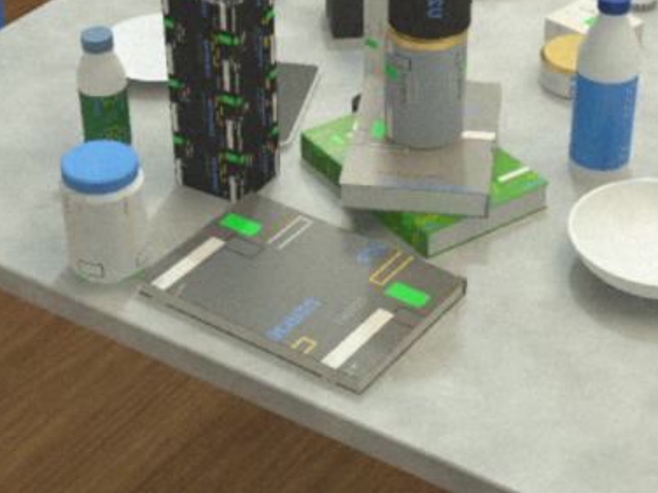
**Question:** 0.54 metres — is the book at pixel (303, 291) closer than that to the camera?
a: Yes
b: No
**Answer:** b

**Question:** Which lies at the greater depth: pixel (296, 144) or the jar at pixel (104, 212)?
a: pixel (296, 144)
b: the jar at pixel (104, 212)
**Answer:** a

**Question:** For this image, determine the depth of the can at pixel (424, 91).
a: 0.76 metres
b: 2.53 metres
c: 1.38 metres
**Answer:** c

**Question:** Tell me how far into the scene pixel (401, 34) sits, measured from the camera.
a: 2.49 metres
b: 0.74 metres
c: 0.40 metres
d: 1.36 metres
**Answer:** d

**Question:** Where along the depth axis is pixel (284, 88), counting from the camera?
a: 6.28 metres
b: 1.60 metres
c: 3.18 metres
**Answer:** b

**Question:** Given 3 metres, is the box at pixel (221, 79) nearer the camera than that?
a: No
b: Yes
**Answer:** b

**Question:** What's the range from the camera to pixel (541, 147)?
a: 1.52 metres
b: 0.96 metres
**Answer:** a

